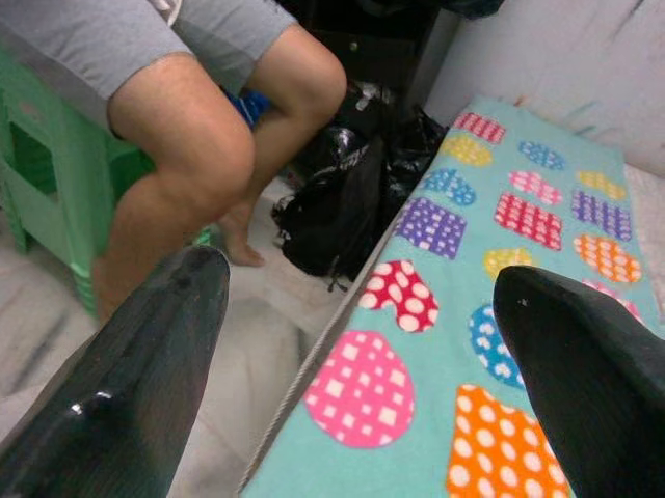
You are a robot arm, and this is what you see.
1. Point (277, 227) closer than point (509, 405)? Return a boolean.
False
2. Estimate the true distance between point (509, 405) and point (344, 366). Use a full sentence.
The distance of point (509, 405) from point (344, 366) is about 20.2 centimeters.
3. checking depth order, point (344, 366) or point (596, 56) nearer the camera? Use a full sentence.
In the depth comparison of point (344, 366) and point (596, 56), the closer one is point (344, 366).
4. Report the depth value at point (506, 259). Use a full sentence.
The estimated depth of point (506, 259) from the camera is 69.7 centimeters.
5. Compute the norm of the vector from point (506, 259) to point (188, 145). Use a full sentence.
A string stretched from point (506, 259) to point (188, 145) would measure 51.8 centimeters.
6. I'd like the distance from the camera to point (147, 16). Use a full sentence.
The depth of point (147, 16) is 53.5 centimeters.
